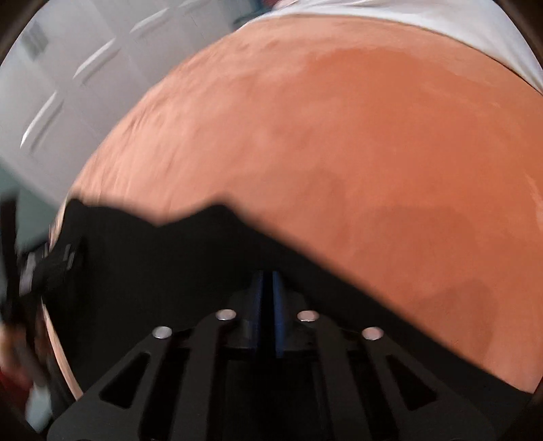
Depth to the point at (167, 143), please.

Around 233 mm.

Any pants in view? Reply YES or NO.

YES

